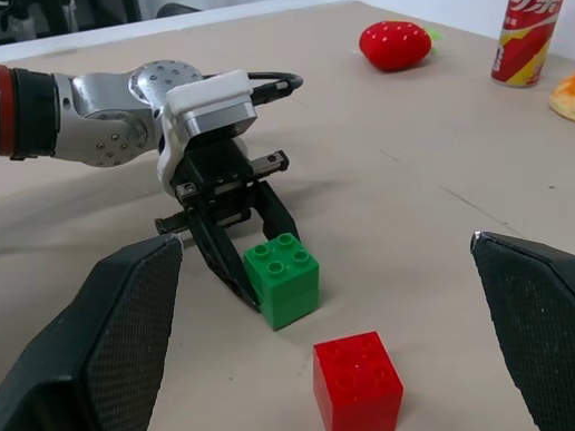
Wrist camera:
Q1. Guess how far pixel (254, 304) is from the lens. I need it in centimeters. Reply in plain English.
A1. 25.6 cm or so.

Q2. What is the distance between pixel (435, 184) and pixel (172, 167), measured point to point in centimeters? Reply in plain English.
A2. About 21.1 cm, straight-line.

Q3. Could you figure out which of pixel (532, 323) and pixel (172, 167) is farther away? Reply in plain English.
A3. Pixel (172, 167) is the farther one.

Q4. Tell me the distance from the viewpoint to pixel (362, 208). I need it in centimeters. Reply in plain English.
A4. Approximately 33.7 cm.

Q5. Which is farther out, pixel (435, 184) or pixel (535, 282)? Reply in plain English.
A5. That's pixel (435, 184).

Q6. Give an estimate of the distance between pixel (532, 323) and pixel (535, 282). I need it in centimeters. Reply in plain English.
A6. Close to 0.8 cm.

